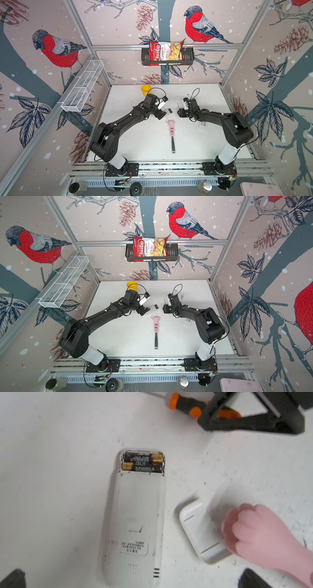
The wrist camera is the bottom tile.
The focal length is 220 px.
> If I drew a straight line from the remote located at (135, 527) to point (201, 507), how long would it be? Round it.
3 in.
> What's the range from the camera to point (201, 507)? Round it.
9 in.
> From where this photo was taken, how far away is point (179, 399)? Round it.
10 in.
